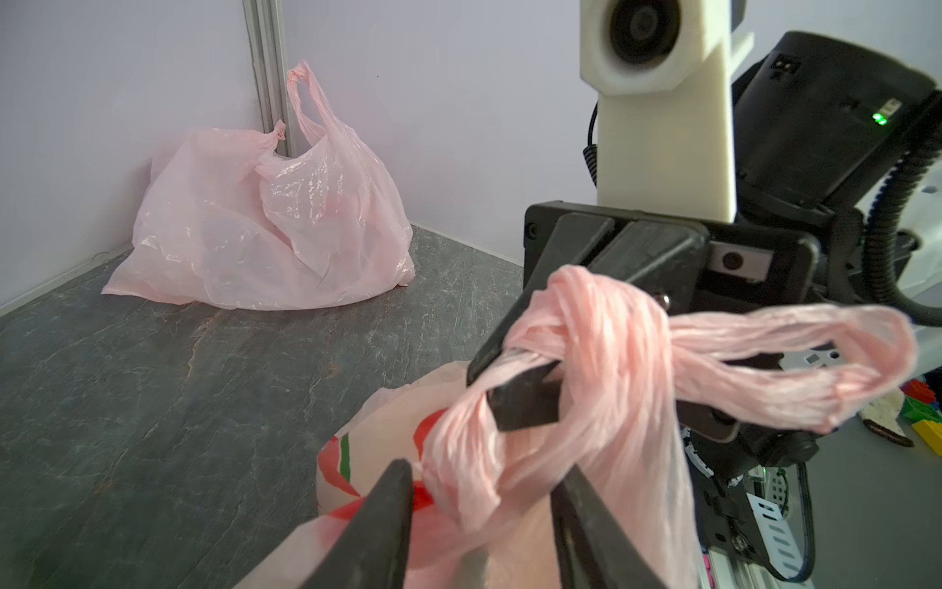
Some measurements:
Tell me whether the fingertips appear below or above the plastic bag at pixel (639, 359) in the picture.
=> below
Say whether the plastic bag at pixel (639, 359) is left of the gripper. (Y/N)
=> N
